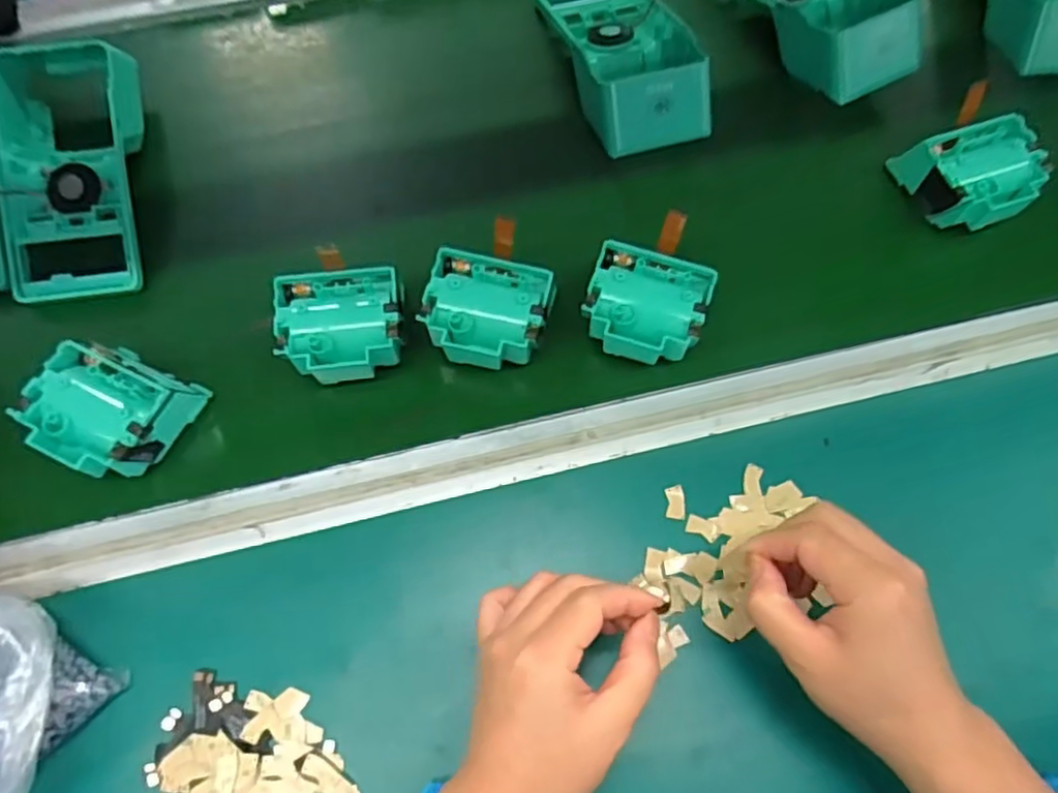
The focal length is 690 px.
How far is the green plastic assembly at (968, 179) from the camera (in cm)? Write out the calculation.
Edge pixels: (904, 192), (1037, 135)
Real size ≈ 9.9 cm
Size in pixels = √((1037 - 904)² + (192 - 135)²) = 145 px
Distance from the camera = focal length · real size / size in pixels = 690 · 9.9 / 145 = 47.1 cm
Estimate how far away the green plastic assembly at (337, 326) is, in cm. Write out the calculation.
Edge pixels: (272, 325), (401, 325)
Real size ≈ 8.1 cm
Size in pixels = 401 - 272 = 129 px
Distance from the camera = focal length · real size / size in pixels = 690 · 8.1 / 129 = 43.3 cm
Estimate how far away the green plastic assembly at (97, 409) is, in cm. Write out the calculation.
Edge pixels: (31, 377), (173, 447)
Real size ≈ 9.5 cm
Size in pixels = √((173 - 31)² + (447 - 377)²) = 158 px
Distance from the camera = focal length · real size / size in pixels = 690 · 9.5 / 158 = 41.5 cm
